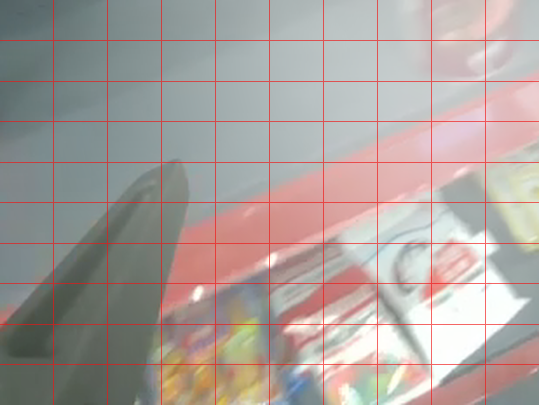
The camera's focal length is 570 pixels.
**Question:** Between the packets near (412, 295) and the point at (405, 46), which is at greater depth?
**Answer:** packets near (412, 295)

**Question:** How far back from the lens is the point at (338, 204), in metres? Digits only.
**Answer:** 0.327

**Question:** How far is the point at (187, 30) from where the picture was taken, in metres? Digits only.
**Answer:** 0.456

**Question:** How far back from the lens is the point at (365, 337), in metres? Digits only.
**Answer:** 0.651

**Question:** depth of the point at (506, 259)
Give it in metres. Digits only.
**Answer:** 0.684

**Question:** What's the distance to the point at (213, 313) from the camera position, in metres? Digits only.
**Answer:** 0.738

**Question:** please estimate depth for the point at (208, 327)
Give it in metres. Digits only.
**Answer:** 0.728

